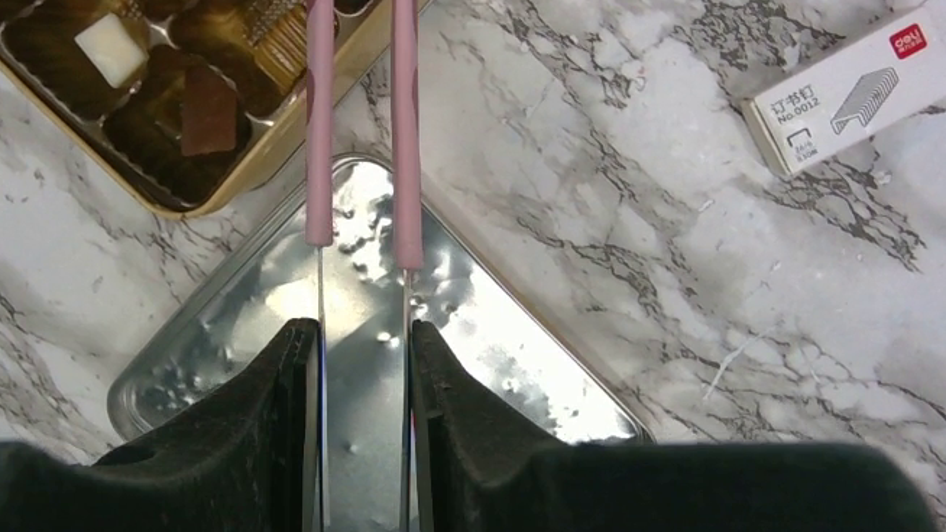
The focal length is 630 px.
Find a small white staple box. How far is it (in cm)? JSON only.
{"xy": [881, 75], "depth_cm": 19.9}
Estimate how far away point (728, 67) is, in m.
0.221
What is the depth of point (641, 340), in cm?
25.3
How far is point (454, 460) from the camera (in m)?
0.065
